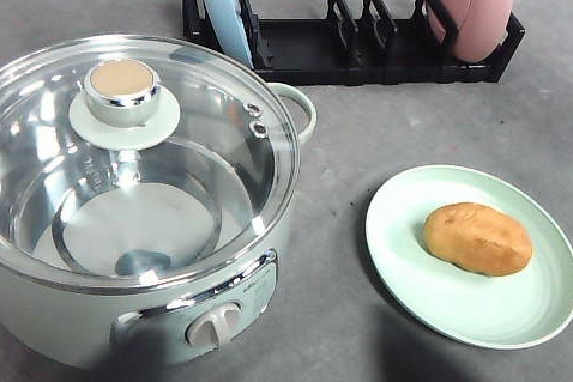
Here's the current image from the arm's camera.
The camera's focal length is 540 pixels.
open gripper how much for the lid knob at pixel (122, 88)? My estimate is 4.4 cm.
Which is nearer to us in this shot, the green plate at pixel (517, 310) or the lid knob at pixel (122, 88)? The lid knob is the nearer one.
